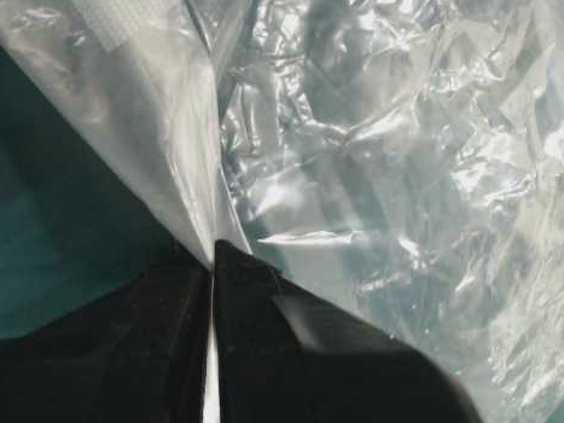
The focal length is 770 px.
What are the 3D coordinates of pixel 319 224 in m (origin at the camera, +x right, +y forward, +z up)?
(0.008, 0.165, -0.003)

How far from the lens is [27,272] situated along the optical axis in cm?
11.6

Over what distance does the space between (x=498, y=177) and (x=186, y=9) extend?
0.285ft

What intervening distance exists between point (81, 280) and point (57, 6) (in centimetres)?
4.7

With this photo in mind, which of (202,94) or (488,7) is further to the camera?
(488,7)

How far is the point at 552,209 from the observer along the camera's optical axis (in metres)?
0.20

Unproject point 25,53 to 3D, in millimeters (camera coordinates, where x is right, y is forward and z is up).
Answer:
(-43, 128, 27)

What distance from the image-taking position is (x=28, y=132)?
0.370ft

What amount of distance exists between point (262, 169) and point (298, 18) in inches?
1.25

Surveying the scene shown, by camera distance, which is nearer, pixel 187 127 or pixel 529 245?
pixel 187 127

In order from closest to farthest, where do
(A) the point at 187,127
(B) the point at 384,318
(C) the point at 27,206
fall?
(C) the point at 27,206
(A) the point at 187,127
(B) the point at 384,318

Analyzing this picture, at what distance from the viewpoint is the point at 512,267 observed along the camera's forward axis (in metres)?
0.19

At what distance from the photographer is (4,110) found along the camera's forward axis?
0.11 meters

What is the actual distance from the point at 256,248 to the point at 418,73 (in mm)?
54

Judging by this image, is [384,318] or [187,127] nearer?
[187,127]

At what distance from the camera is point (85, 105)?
0.443ft

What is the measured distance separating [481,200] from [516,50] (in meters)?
0.04

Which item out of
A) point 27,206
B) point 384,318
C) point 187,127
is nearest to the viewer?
point 27,206

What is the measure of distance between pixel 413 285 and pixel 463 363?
0.03 metres

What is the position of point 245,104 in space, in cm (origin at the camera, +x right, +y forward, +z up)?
(-0.7, 15.6, 2.2)

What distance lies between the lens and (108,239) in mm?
123

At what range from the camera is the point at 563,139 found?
0.20 meters

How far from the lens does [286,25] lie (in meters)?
0.16
